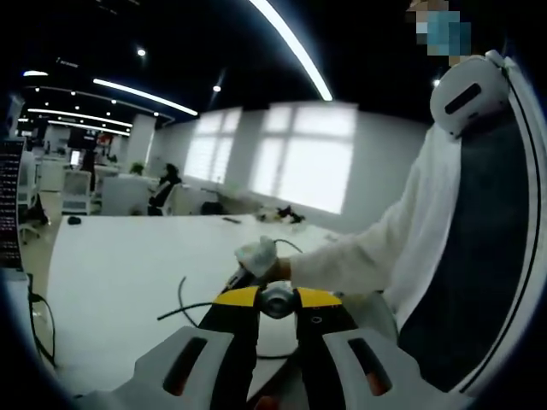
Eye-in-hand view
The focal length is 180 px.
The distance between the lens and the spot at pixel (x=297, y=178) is 281 cm.
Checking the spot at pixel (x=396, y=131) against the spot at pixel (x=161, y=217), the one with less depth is the spot at pixel (x=161, y=217).
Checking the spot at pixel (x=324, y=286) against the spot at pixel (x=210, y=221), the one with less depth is the spot at pixel (x=324, y=286).
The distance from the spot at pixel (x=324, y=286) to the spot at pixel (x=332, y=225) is 232 cm.
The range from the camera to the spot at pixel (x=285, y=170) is 290 cm.
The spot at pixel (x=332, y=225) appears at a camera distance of 256 cm.
